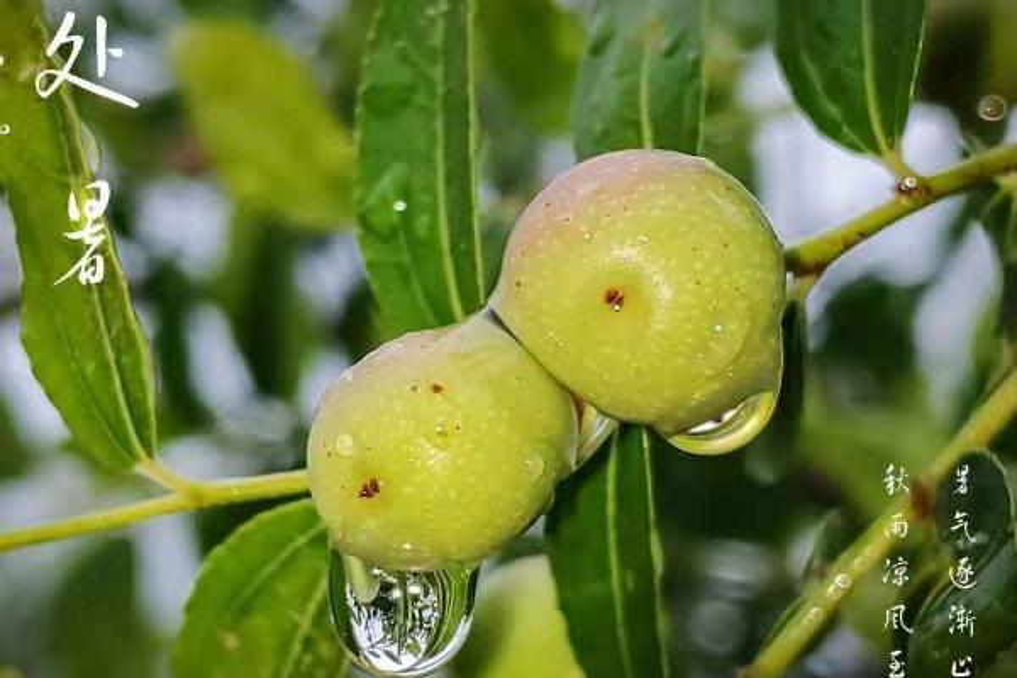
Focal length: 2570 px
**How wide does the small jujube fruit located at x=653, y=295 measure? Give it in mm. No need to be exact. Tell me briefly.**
Just about 18 mm.

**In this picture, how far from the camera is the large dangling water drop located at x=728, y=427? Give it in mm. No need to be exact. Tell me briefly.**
I'd say 152 mm.

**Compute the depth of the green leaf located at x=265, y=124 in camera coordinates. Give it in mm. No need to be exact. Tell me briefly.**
I'd say 231 mm.

